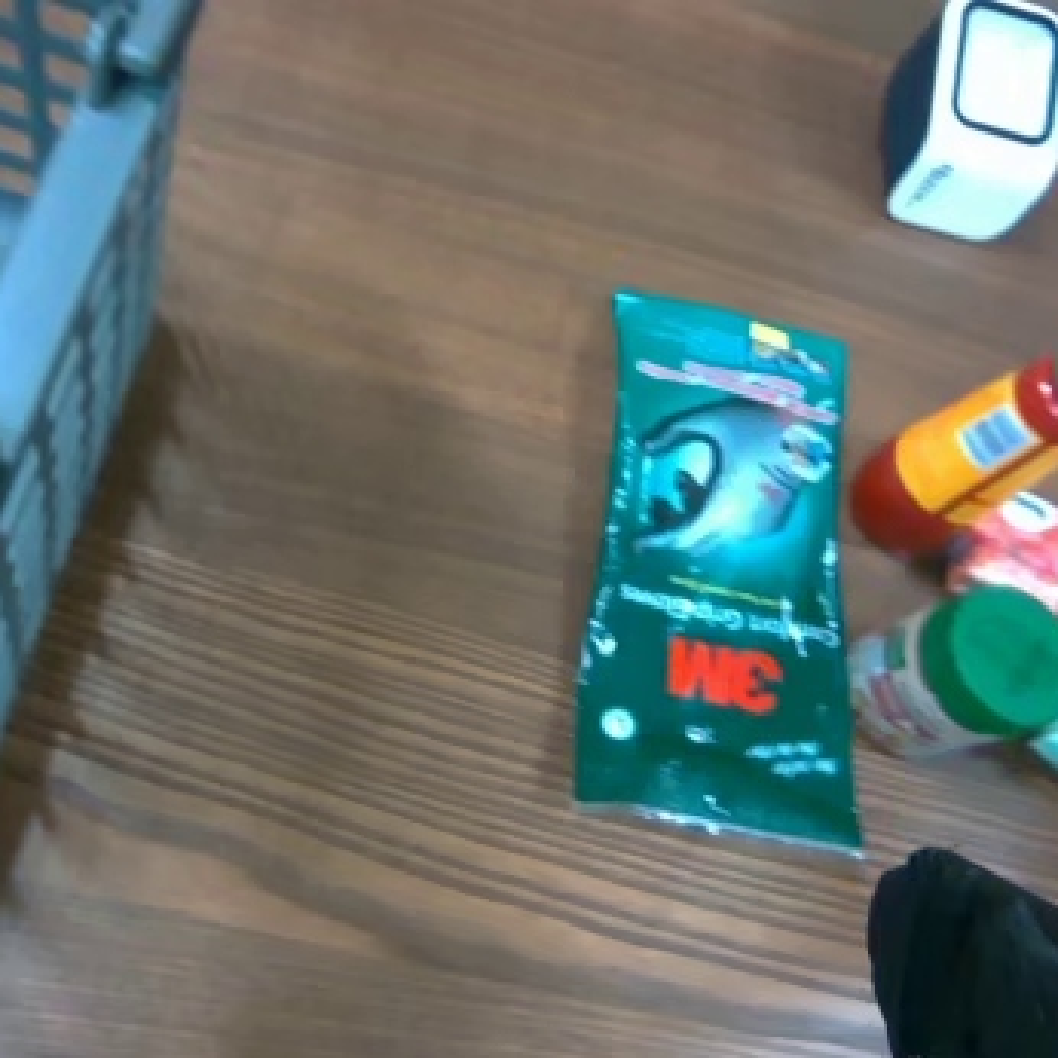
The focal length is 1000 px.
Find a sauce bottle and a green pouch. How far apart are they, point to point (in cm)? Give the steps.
Sauce bottle: pixel (1004, 438), depth ≈ 45.3 cm
Green pouch: pixel (710, 652), depth ≈ 48.2 cm
Gap in the image plane ≈ 16.2 cm
Depth gap = 48.2 - 45.3 = 2.9 cm
Straight-line distance = sqrt(gap in the image plane^2 + depth gap^2) = sqrt(16.2^2 + 2.9^2) = 16.5 cm
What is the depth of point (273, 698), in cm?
44.7
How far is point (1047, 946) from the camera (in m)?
0.073
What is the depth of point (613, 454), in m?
0.510
